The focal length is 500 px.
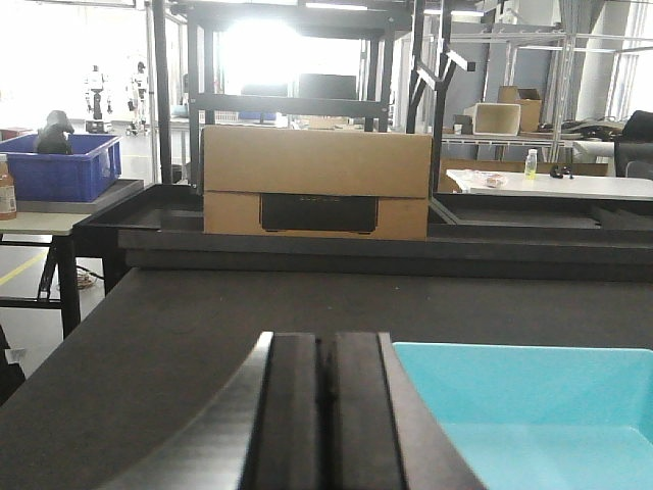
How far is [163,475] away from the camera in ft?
0.22

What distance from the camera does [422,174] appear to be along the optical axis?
101.9cm

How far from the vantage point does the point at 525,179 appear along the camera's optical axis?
8.147 feet

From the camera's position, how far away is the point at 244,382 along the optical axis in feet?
0.30

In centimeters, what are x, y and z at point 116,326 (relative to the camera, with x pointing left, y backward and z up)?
(30.4, -78.4, -15.9)

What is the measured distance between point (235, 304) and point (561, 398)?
51.0 cm

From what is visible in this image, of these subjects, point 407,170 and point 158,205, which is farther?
point 158,205

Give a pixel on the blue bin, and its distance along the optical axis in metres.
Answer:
(531, 409), 0.587 metres

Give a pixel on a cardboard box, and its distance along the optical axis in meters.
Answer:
[317,183], 1.002 meters

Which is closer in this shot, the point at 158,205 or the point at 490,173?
the point at 158,205

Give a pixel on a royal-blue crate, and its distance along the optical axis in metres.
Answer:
(64,168), 1.423 metres

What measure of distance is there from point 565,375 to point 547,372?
0.02 meters

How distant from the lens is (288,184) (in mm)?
998

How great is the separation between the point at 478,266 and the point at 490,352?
0.49 metres

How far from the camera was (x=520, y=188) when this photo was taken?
2.24m

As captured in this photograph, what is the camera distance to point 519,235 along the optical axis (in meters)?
1.29

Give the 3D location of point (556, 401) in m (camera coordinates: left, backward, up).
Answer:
(-0.280, -0.586, -0.206)

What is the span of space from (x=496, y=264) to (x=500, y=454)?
543mm

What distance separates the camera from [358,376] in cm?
9.3

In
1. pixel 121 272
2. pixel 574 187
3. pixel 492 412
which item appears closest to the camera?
pixel 492 412
